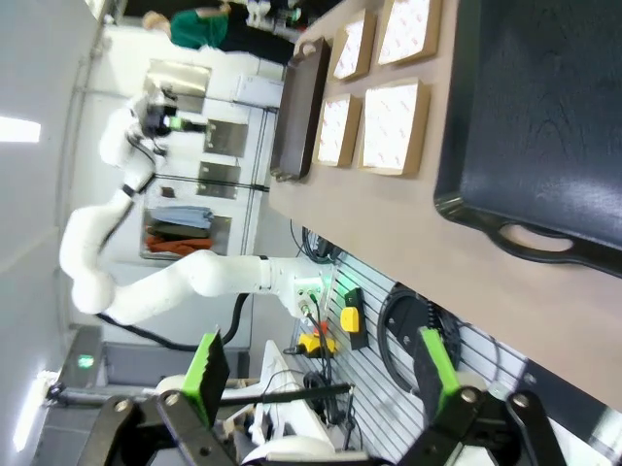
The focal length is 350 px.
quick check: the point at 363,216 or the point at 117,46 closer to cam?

Of the point at 363,216 and the point at 117,46, the one in front from the camera's view is the point at 363,216.

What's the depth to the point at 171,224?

The distance from the camera to the point at 171,224 is 3845 millimeters.

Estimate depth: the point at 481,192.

The image puts the point at 481,192 at a depth of 363 millimeters.

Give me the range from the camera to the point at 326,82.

The depth of the point at 326,82 is 797 millimeters.

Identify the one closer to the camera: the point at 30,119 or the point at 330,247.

The point at 30,119 and the point at 330,247 differ in depth, and the closer of them is the point at 330,247.

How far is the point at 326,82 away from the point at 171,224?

The estimated distance from the point at 171,224 to the point at 326,82 is 3490 millimeters.

